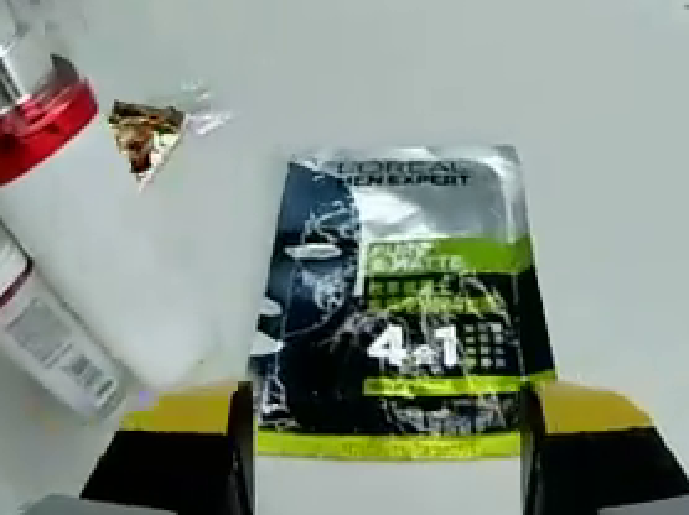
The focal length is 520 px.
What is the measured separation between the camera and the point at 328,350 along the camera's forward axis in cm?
20.4

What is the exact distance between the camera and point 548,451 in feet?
0.273

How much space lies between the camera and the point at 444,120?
284mm

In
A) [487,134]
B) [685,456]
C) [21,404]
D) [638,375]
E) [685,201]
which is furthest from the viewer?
[487,134]

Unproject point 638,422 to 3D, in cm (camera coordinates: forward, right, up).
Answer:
(8.4, 5.3, -3.3)

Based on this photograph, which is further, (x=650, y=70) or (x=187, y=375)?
(x=650, y=70)

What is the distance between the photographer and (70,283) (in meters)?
0.140

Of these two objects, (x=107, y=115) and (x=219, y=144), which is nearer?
(x=219, y=144)

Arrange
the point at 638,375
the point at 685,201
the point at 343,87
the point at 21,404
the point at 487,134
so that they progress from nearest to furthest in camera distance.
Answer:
the point at 638,375
the point at 21,404
the point at 685,201
the point at 487,134
the point at 343,87

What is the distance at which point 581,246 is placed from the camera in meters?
0.220

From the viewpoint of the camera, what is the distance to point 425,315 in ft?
0.680

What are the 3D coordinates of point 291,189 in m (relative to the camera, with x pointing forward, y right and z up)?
(0.259, -0.027, 0.033)

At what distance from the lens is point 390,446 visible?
17.9 cm

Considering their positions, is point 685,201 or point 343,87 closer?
point 685,201

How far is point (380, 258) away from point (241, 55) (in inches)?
8.44

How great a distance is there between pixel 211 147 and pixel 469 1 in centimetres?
24.0

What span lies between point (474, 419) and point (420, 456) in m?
0.024

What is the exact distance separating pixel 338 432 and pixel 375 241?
0.289 ft

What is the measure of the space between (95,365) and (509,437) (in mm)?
151

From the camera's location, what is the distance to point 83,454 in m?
0.186

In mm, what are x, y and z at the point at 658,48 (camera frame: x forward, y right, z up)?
(310, 228, 144)

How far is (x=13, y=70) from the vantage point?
0.101 metres

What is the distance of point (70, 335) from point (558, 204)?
8.53 inches
